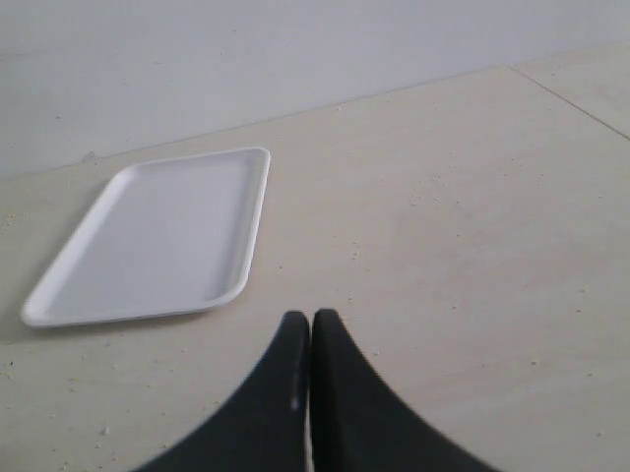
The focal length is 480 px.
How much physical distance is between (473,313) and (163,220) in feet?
1.065

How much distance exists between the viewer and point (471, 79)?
26.85 inches

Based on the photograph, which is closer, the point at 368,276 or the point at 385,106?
the point at 368,276

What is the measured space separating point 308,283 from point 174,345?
0.113m

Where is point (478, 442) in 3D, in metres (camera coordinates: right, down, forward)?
(0.092, 0.124, 0.270)

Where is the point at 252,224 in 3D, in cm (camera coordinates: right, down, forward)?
(-5.8, 0.7, 46.5)

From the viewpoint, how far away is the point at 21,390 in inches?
14.05

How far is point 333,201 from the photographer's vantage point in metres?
0.490

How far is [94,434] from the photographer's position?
12.52 inches

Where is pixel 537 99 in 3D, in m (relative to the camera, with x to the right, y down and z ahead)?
(0.274, -0.143, 0.595)

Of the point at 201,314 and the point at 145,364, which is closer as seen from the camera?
the point at 145,364

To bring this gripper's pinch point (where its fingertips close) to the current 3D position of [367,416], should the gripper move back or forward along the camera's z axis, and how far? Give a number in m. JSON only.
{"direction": "back", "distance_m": 0.046}

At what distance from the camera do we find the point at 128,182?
0.595 m

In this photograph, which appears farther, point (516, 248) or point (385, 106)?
point (385, 106)

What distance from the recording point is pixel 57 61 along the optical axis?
0.593 m

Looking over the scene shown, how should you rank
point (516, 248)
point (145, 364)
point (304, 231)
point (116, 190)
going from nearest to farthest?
point (145, 364)
point (516, 248)
point (304, 231)
point (116, 190)

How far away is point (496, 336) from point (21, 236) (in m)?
0.493

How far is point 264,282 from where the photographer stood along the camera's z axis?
1.338ft

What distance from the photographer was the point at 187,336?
373 mm

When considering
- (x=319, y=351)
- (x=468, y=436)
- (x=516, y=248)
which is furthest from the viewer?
(x=516, y=248)

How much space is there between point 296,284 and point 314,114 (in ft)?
1.123

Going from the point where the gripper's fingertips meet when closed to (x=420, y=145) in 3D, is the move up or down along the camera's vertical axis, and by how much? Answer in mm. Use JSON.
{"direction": "up", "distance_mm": 115}

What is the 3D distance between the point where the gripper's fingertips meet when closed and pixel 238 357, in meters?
0.243

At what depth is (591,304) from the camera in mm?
333

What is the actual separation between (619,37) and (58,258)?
2.562ft

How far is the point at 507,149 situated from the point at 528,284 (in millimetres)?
203

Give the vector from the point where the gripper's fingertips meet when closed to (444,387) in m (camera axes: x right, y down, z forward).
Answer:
(0.082, 0.073, 0.181)
